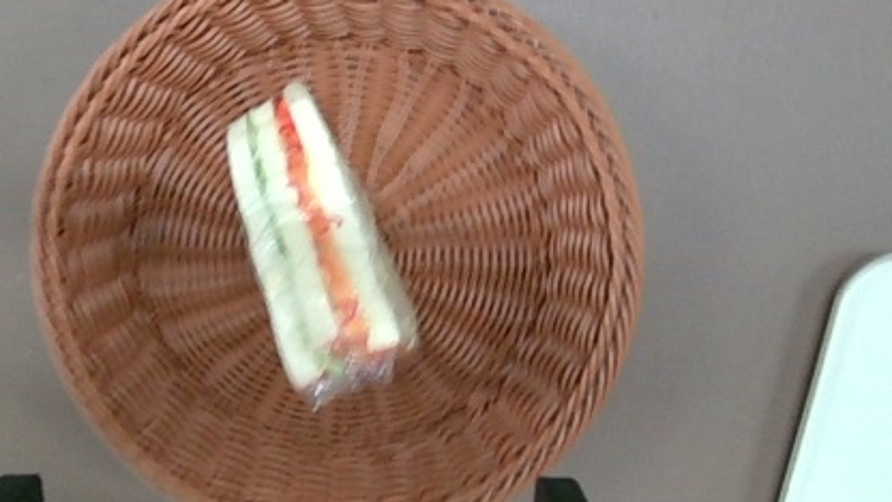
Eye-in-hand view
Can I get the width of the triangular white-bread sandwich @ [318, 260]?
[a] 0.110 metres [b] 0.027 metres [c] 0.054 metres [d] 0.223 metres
c
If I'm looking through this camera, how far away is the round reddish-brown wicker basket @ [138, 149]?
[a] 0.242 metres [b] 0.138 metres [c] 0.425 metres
c
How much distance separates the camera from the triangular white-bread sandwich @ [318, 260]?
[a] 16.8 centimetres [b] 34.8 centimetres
b
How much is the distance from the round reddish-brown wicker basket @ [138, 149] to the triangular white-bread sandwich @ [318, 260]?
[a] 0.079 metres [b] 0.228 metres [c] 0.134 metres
c
